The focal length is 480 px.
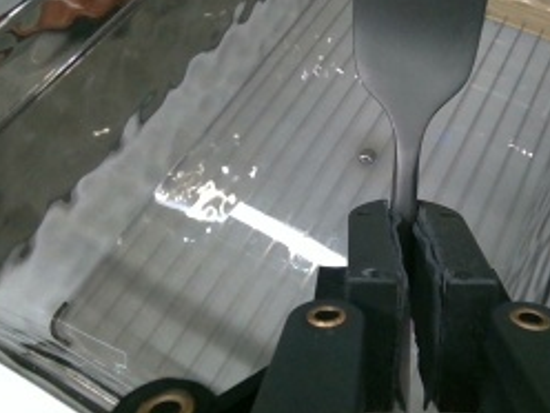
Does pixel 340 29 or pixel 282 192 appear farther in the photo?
pixel 340 29

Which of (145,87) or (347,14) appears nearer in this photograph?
(145,87)

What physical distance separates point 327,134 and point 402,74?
145 mm

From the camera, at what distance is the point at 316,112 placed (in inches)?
9.07

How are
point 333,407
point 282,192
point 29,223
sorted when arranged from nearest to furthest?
point 333,407
point 29,223
point 282,192

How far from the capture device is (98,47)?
0.168 m

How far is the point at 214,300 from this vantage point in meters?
0.195

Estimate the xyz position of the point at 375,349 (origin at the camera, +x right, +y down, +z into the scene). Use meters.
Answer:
(0.015, 0.022, 0.072)

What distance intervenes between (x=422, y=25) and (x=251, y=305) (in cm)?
13.7

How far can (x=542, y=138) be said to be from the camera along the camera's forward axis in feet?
0.678

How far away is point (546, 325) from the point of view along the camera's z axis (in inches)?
2.47

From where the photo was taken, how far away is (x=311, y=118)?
229mm

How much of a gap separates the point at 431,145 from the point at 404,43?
0.145m

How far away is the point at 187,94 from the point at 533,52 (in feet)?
0.569

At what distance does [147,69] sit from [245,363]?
11.6 cm

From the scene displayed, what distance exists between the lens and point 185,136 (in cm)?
22.8

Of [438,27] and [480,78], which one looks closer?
[438,27]

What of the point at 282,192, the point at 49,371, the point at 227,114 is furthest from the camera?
the point at 227,114

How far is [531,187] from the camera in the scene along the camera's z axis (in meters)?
0.197

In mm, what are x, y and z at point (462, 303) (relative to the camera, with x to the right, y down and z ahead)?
(28, 15, 69)

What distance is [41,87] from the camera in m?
0.156

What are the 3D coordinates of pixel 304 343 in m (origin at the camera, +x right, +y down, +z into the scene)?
(0.004, 0.018, 0.063)

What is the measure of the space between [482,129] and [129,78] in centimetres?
15.2
